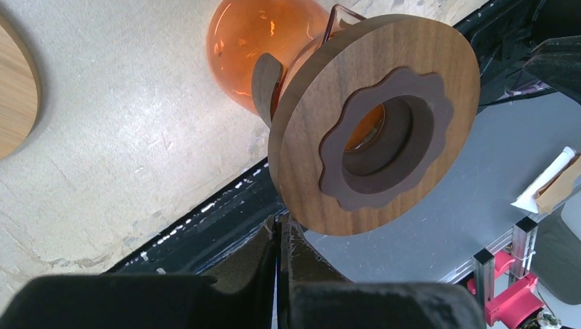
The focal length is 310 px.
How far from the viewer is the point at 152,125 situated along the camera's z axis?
0.748 ft

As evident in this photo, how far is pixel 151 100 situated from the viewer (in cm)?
21.9

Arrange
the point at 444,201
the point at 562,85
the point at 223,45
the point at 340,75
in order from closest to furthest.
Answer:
the point at 340,75 < the point at 562,85 < the point at 223,45 < the point at 444,201

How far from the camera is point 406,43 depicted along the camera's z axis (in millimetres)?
104

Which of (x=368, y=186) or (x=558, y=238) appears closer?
(x=368, y=186)

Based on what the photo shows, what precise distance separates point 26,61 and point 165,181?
119mm

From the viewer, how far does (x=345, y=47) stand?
98 mm

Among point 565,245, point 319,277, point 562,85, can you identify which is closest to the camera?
point 319,277

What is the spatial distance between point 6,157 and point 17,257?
9.2cm

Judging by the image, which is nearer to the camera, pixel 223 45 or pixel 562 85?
pixel 562 85

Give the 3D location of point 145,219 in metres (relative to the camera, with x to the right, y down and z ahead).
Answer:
(-0.126, 0.048, 0.270)

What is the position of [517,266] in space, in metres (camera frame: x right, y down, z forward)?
(0.557, 0.250, 0.724)

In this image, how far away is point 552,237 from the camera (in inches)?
79.61

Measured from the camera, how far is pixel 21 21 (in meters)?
0.170

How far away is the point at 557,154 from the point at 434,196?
0.274 m

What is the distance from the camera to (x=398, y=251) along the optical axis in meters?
0.476

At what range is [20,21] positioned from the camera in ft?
0.558

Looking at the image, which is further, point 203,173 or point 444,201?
point 444,201

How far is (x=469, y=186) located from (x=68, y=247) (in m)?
0.497

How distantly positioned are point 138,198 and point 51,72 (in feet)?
0.357

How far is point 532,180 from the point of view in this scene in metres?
0.527

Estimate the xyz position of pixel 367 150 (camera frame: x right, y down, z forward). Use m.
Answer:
(0.039, -0.007, 0.154)

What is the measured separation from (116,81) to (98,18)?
3.7 centimetres
